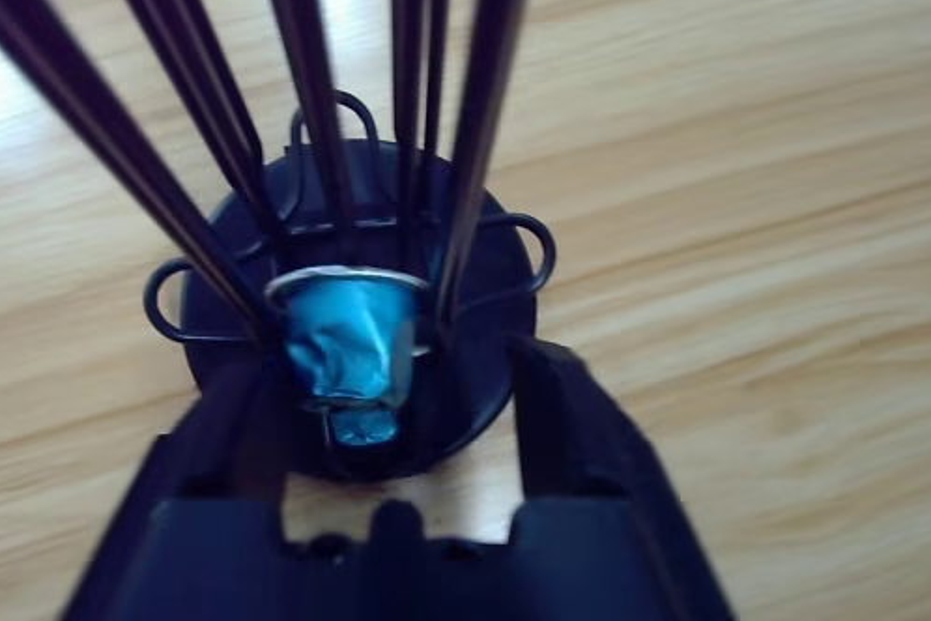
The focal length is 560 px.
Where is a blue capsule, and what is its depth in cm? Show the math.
Location: (344, 348)
Endpoints: (287, 354), (412, 361)
Apparent span = sqrt((412 - 287)**2 + (361 - 354)**2) = 125 px
Actual span ~ 2.8 cm
Distance from the camera = focal length * actual span / apparent span = 560 * 2.8 / 125 = 12.5 cm
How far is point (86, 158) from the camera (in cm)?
19.0
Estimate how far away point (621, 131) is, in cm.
19.1
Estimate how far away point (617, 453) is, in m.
0.082
